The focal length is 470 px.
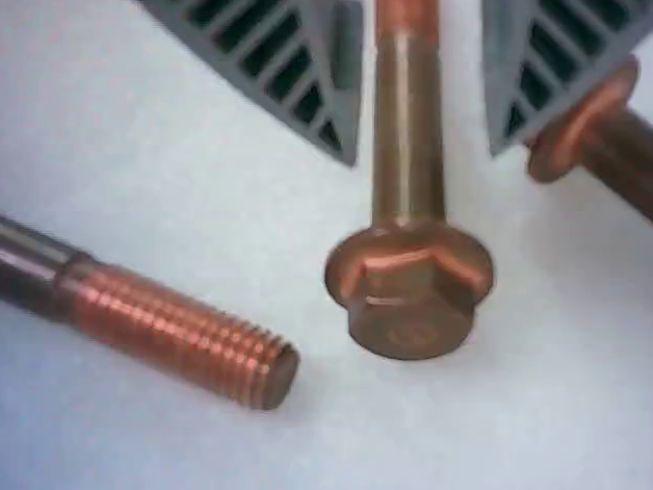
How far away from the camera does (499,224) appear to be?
15.9cm

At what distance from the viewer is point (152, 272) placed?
153 millimetres

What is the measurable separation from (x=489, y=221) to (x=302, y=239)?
0.203 feet

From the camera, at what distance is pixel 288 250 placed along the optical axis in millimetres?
154

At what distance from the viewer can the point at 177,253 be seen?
151 mm

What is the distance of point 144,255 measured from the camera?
150 millimetres

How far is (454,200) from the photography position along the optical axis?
0.497ft

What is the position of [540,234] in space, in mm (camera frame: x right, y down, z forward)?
(72, -4, 163)

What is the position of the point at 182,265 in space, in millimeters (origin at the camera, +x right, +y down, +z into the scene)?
(-47, 7, 153)

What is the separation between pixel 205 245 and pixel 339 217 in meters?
0.04

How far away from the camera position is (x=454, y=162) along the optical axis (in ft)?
0.48

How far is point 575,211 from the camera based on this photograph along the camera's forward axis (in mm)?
159
